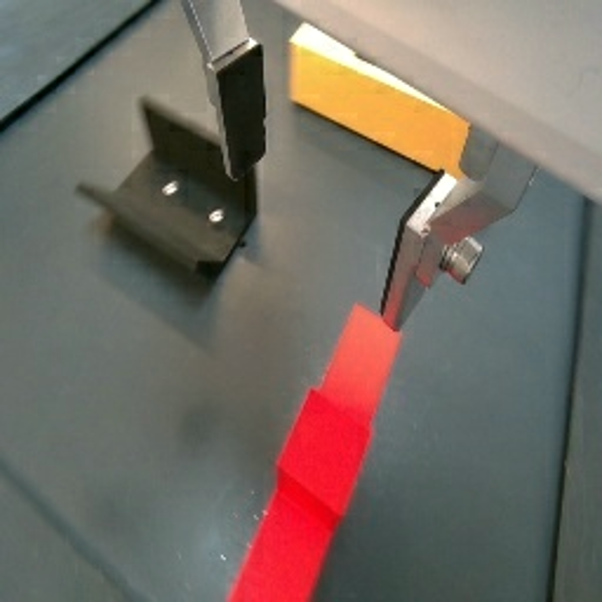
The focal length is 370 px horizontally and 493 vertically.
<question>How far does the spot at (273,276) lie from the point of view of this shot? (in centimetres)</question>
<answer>30.9 cm</answer>
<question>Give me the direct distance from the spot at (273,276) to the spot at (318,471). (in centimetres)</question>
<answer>17.6 cm</answer>
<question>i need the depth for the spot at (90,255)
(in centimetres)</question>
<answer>31.1 cm</answer>
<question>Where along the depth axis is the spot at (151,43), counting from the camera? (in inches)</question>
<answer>17.4 in</answer>
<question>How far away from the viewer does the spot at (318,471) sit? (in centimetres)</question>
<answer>14.9 cm</answer>
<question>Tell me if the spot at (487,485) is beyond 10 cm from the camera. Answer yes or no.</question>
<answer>Yes</answer>
